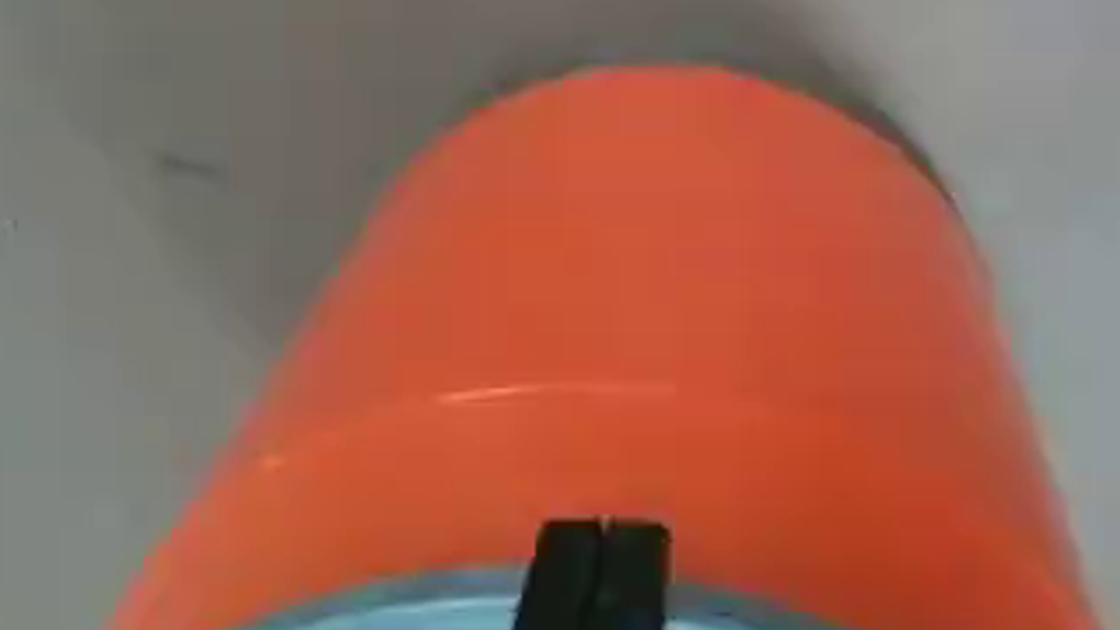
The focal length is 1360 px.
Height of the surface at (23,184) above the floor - 0.0 inches
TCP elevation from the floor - 8.1 inches
